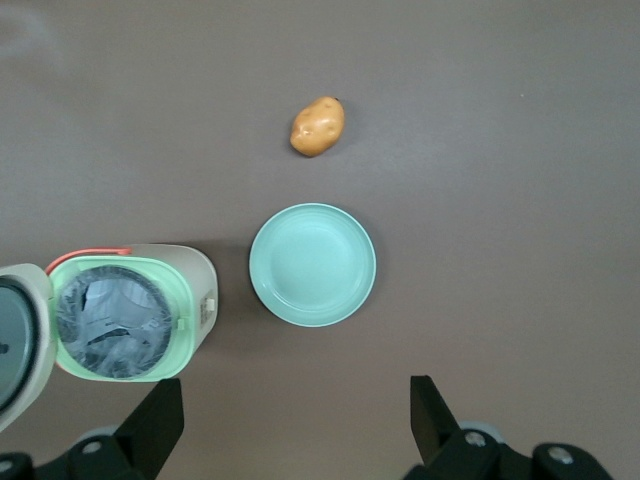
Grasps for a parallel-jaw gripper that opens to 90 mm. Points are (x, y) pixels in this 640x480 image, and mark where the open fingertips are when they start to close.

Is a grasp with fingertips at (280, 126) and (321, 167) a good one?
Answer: No

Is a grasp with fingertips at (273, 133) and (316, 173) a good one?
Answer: No

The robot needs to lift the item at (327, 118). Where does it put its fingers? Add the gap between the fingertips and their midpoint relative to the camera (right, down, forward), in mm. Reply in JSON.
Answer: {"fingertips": [[298, 108], [338, 149]], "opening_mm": 87, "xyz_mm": [-9, -169, 583]}

